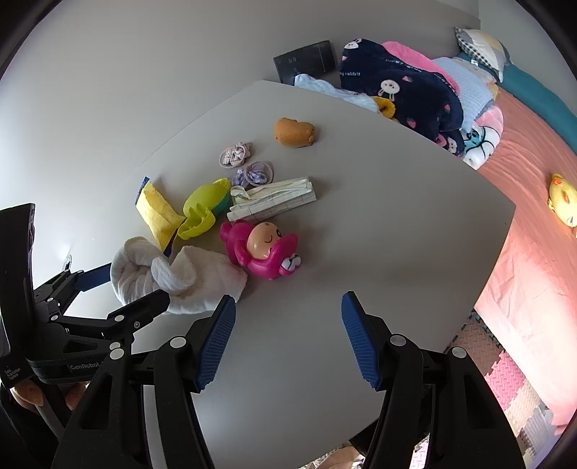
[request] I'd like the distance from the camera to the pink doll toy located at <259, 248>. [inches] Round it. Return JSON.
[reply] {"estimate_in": 6}
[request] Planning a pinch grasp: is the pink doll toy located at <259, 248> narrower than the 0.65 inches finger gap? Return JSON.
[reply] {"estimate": false}
